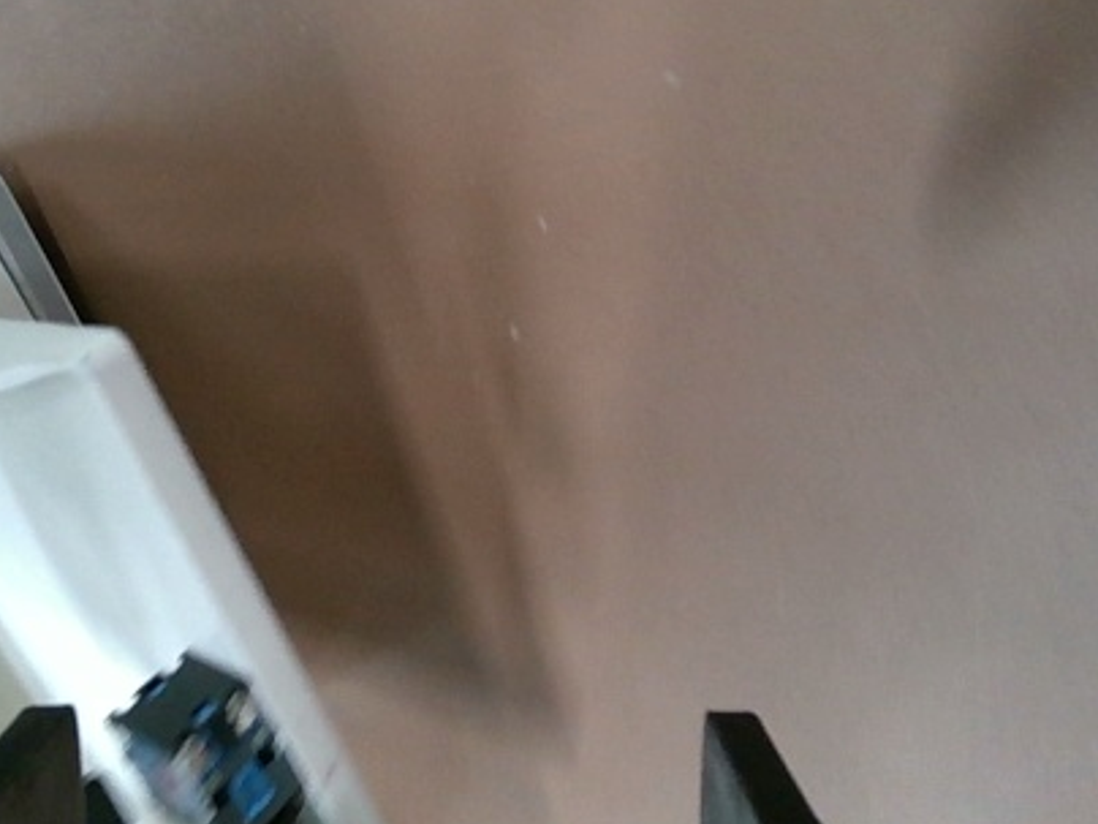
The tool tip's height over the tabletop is 121 millimetres.
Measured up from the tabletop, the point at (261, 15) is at 0 millimetres.
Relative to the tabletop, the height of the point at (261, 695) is 89 millimetres.
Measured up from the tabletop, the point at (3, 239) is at 16 millimetres.
